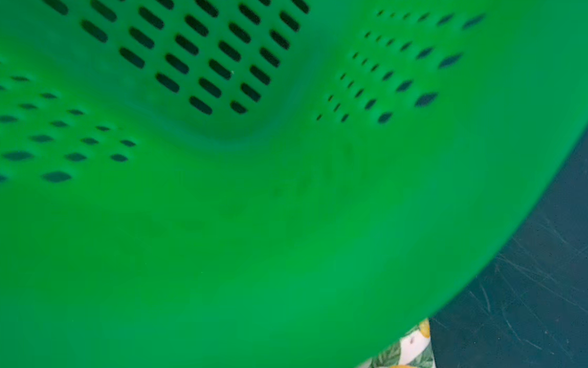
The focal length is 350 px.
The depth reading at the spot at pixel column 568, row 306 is 147 mm.
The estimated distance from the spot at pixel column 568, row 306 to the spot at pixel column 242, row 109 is 173 mm.
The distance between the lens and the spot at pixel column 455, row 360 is 149 mm.
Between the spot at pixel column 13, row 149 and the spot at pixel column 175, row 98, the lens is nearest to the spot at pixel column 13, row 149.
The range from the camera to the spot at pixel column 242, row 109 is 132 mm.
